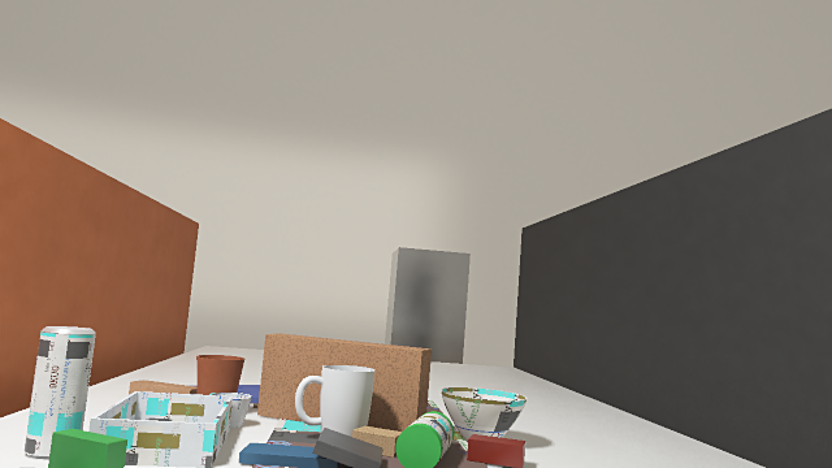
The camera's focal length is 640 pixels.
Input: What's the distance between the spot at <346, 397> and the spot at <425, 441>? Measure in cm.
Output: 15.2
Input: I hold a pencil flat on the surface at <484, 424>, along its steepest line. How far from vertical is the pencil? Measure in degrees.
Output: 33
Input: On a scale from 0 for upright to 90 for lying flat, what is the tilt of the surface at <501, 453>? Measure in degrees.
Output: 0
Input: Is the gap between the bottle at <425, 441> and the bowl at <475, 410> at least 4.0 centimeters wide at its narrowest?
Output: Nope.
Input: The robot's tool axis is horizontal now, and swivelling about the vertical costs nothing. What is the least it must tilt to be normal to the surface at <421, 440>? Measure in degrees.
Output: 0
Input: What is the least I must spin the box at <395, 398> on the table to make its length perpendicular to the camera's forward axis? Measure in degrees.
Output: 19
